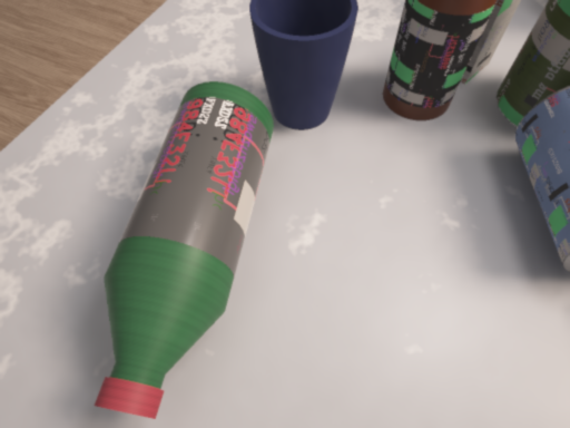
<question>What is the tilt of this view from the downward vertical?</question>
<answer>~31°.</answer>
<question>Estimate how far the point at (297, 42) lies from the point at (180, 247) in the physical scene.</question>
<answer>~145 mm.</answer>
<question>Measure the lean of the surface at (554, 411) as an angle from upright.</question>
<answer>~90°.</answer>
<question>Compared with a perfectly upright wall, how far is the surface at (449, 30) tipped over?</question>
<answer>~0°.</answer>
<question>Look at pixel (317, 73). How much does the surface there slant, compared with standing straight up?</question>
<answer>~6°.</answer>
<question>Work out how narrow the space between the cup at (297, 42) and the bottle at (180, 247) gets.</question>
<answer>~24 mm.</answer>
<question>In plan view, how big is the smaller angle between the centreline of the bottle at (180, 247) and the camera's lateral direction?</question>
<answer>~79°.</answer>
